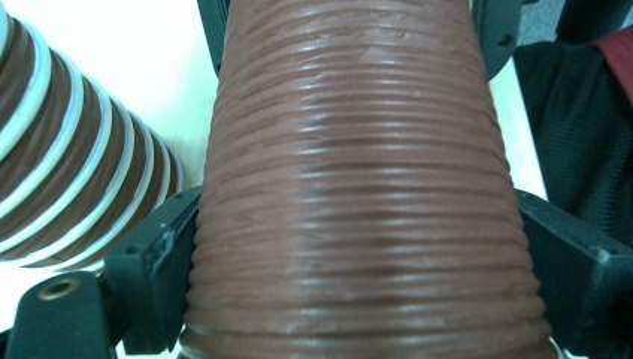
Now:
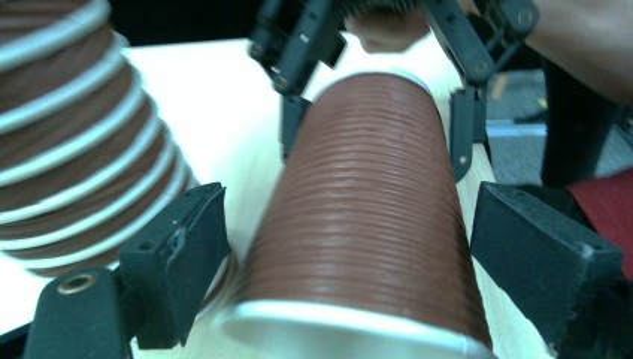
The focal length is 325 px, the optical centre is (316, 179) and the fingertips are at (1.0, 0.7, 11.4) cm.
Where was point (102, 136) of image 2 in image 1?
out of view
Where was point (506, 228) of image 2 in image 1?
[571, 170]
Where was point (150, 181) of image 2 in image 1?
out of view
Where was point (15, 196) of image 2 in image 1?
out of view
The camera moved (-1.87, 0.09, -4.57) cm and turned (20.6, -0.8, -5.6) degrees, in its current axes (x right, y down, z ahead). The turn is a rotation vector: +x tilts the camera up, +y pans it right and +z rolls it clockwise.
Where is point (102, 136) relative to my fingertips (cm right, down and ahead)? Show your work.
Same point in image 1: out of view, so can't triangulate
Estimated depth: about 11.5 cm
Right of the camera = (x - centre x) * depth / focal length = (102 - 316) * 11.5 / 325 = -7.6 cm
Down from the camera = (y - centre y) * depth / focal length = (136 - 179) * 11.5 / 325 = -1.5 cm
From the fingertips = (right, down, depth) - fingertips = (-7.6, -1.5, 11.5) - (1.0, 0.7, 11.4) = (-8.6, -2.2, 0.1) cm
If I closed now, would that point be between the fingertips? no
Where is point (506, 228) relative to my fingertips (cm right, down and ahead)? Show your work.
Same point in image 1: (571, 170)
Lens distortion: small
With the camera's turn undone = (571, 170) rotated by (-20.6, 0.8, 5.6) degrees = (591, 320)
Disparity in y = 320 - 228 = 92 px
Pixels from centre = 320 - 179 = 141 px
Depth = (focal length * move down - pixels from centre * move ahead) / disparity = (325 * 0.09 - 141 * (-4.57)) / 92 = (29.25 - (-644.37)) / 92 = 673.62 / 92 = 7.3 cm
Right of the camera = (x - centre x) * depth / focal length = (506 - 316) * 7.3 / 325 = 4.3 cm
Down from the camera = (y - centre y) * depth / focal length = (228 - 179) * 7.3 / 325 = 1.1 cm
From the fingertips = (right, down, depth) - fingertips = (4.3, 1.1, 7.3) - (1.0, 0.7, 11.4) = (3.3, 0.4, -4.1) cm
If I closed now, would that point be between the fingertips? maybe
